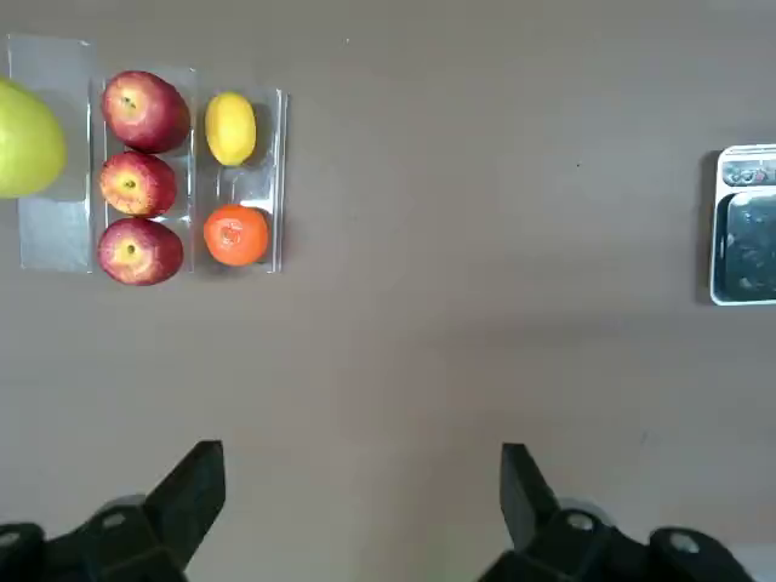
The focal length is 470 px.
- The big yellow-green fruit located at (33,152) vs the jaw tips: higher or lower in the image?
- The big yellow-green fruit located at (33,152) is higher in the image.
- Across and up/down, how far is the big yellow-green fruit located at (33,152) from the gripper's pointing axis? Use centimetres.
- To center the big yellow-green fruit located at (33,152) on the tool axis, the gripper moves 31.6 centimetres to the left and 14.7 centimetres up.
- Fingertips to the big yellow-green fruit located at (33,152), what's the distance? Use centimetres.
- Straight-line range from the fingertips to the big yellow-green fruit located at (33,152): 44.4 centimetres.
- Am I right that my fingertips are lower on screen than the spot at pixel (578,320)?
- Yes.
